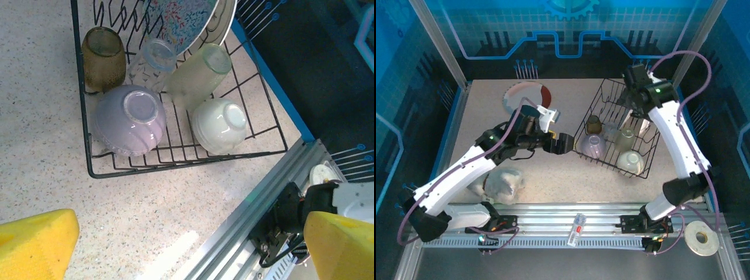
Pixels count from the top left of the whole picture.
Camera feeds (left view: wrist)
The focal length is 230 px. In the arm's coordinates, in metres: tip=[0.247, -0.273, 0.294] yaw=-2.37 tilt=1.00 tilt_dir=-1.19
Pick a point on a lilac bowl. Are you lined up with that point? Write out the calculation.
Lilac bowl: at (130, 120)
Spot straight below the gripper: (89, 233)
Gap right in the picture ~ 0.015 m
Gap up in the picture ~ 0.143 m
Picture right, in the arm's axes = (cos(yaw), sin(yaw)) = (cos(-2.37), sin(-2.37)) = (-0.717, -0.697)
Picture up, in the arm's axes = (-sin(yaw), cos(yaw)) = (0.697, -0.717)
Move = gap right * picture right + gap up * picture up = 0.015 * (-0.717, -0.697) + 0.143 * (0.697, -0.717) = (0.089, -0.113) m
Target = tip + move = (0.247, -0.273) + (0.089, -0.113) = (0.336, -0.386) m
Length of the move = sqrt(0.089**2 + (-0.113)**2) = 0.144 m
Lined up (within 0.02 m)? 0.144 >= 0.02, so no
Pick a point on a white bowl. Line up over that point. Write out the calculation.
White bowl: at (220, 123)
Spot straight below the gripper: (89, 233)
Gap right in the picture ~ 0.172 m
Gap up in the picture ~ 0.183 m
Picture right, in the arm's axes = (cos(yaw), sin(yaw)) = (cos(-2.37), sin(-2.37)) = (-0.717, -0.697)
Picture up, in the arm's axes = (-sin(yaw), cos(yaw)) = (0.697, -0.717)
Move = gap right * picture right + gap up * picture up = 0.172 * (-0.717, -0.697) + 0.183 * (0.697, -0.717) = (0.004, -0.251) m
Target = tip + move = (0.247, -0.273) + (0.004, -0.251) = (0.251, -0.524) m
Length of the move = sqrt(0.004**2 + (-0.251)**2) = 0.251 m
Lined up to begin with (within 0.02 m)? 0.251 >= 0.02, so no
